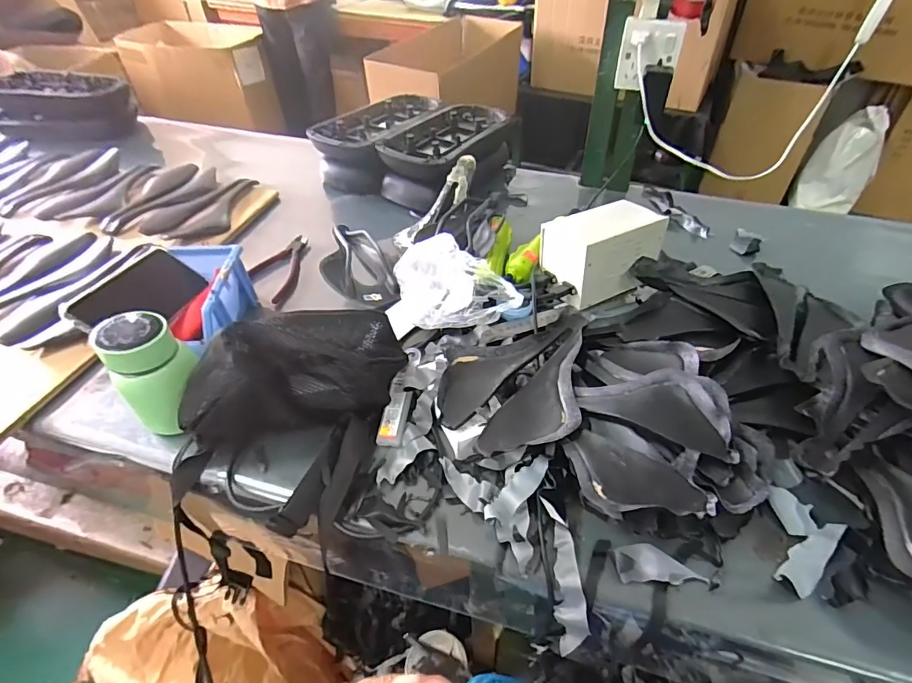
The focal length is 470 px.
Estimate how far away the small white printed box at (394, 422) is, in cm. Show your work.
Endpoints: (402, 390), (387, 446)
Real size ≈ 6.3 cm
Apparent size = √((402 - 387)² + (446 - 390)²) = 58 px
Depth = focal length × real size / apparent size = 470 × 6.3 / 58 = 51.1 cm
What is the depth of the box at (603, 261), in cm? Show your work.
Endpoints: (540, 230), (667, 230)
Real size ≈ 17.6 cm
Apparent size = 667 - 540 = 127 px
Depth = focal length × real size / apparent size = 470 × 17.6 / 127 = 65.1 cm
